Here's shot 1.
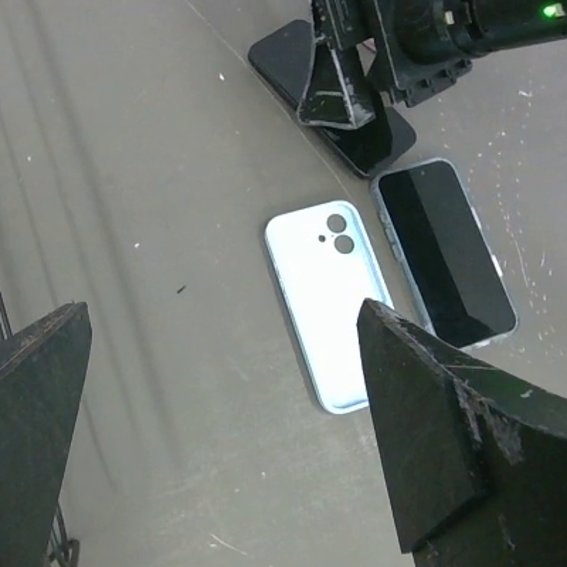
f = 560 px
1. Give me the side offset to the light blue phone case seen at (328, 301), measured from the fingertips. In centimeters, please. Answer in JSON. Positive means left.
{"left_cm": -8.0}
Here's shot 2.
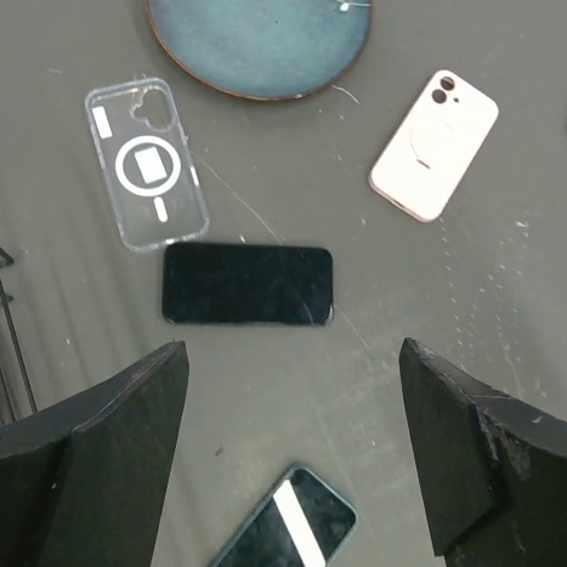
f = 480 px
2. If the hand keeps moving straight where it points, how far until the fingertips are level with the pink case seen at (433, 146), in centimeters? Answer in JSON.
{"estimate_cm": 32.1}
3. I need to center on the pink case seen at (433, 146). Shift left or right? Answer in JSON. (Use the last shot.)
{"estimate": "right"}
